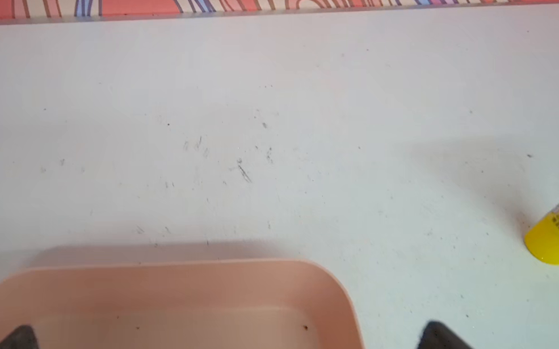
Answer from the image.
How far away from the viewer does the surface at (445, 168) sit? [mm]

331 mm

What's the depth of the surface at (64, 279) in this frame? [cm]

19.2 cm

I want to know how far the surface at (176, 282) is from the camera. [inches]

8.3 in

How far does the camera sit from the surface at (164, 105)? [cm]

32.2 cm

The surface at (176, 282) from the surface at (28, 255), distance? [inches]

4.1 in

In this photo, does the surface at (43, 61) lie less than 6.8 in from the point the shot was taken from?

No

